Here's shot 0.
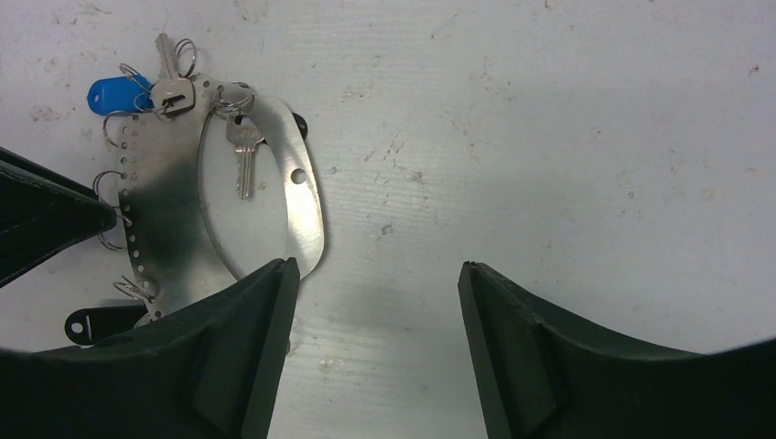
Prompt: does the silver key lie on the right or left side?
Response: left

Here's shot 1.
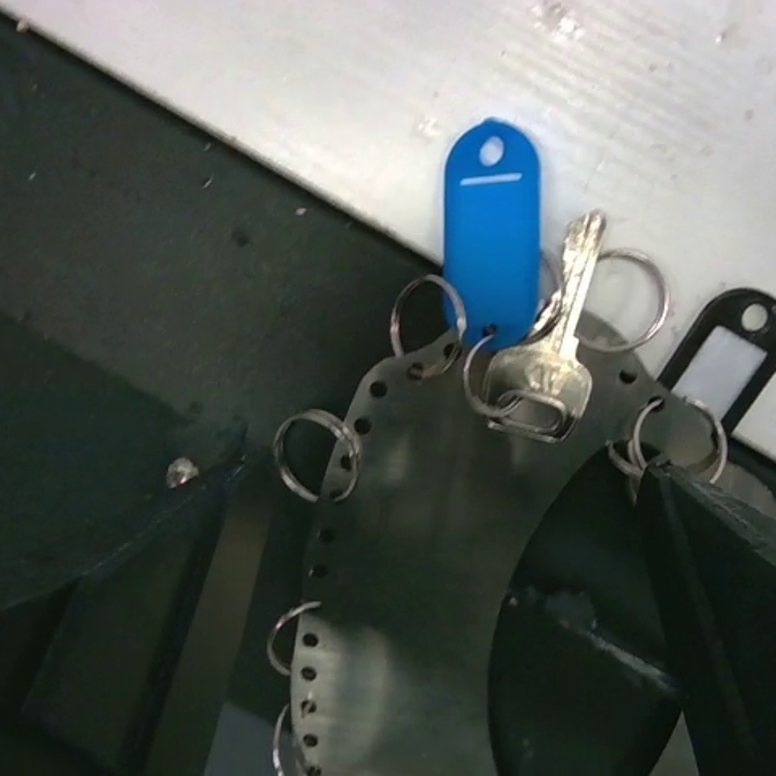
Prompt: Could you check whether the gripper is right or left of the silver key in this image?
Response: left

